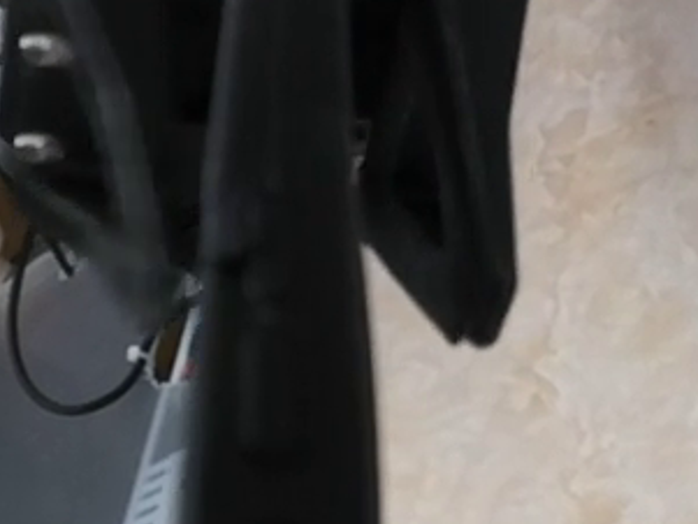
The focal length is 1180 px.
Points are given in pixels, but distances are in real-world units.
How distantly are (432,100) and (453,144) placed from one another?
0.051 feet

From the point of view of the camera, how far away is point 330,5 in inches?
4.35

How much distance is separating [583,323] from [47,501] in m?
0.36

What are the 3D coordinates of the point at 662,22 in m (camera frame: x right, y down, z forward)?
(0.142, -0.107, 0.520)

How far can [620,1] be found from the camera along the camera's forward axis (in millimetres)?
557

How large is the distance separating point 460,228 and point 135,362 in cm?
50.9

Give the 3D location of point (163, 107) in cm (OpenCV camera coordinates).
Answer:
(-2.8, -2.4, 17.9)

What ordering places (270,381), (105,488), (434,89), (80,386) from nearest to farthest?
(270,381), (434,89), (105,488), (80,386)

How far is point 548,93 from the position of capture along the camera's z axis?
1.816 feet

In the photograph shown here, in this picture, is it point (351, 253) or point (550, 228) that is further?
point (550, 228)

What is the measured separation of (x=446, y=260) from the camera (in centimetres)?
19.2

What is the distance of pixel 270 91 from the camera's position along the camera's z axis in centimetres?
9.6

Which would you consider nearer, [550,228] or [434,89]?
[434,89]

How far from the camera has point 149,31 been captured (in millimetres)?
186

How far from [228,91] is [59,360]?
703 mm

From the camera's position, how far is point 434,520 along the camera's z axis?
429 mm

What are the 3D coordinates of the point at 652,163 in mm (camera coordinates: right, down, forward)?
(121, -39, 465)

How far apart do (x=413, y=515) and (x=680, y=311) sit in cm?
12.3

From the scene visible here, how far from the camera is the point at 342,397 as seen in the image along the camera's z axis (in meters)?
0.07

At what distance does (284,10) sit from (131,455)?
54.0 cm

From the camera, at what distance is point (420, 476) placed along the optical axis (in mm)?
449

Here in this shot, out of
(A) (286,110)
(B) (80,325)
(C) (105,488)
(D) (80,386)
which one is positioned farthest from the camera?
(B) (80,325)

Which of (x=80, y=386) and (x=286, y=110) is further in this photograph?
(x=80, y=386)
